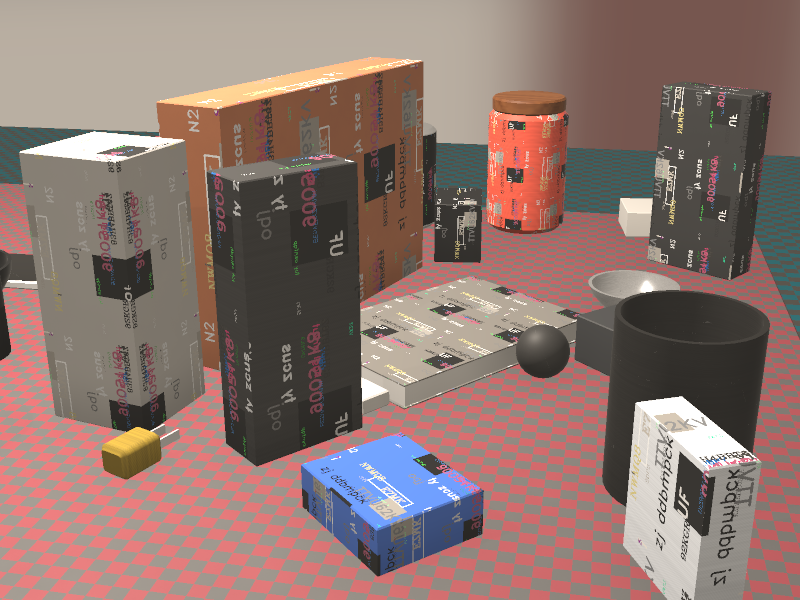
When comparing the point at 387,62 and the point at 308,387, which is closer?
the point at 308,387

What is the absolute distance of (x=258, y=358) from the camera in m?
0.599

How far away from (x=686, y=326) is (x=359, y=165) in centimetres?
34.6

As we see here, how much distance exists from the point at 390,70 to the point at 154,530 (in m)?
0.469

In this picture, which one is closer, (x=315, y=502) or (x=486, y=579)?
(x=486, y=579)

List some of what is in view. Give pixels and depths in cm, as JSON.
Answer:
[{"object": "jar", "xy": [527, 161], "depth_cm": 105.6}]

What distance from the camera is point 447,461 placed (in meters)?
0.627

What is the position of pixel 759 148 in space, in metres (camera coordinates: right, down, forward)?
(0.331, -0.139, 0.919)

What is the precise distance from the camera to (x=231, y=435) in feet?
2.097

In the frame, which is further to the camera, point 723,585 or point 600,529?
point 600,529

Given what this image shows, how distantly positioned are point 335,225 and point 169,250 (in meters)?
0.123

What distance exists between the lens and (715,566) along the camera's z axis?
467 mm

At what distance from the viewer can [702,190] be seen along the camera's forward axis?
941 millimetres

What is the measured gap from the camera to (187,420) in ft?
2.233

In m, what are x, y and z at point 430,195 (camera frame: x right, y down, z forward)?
(0.034, -0.115, 1.101)

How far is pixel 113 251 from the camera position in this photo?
61.8 cm

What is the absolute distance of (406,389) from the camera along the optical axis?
0.693 meters

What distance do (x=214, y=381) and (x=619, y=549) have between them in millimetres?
334
